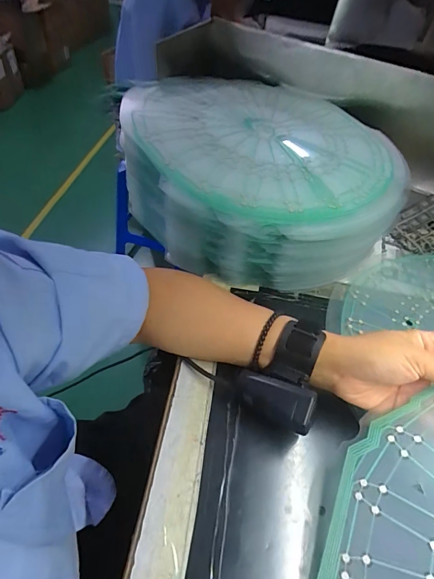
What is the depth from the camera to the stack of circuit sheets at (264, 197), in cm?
50.2
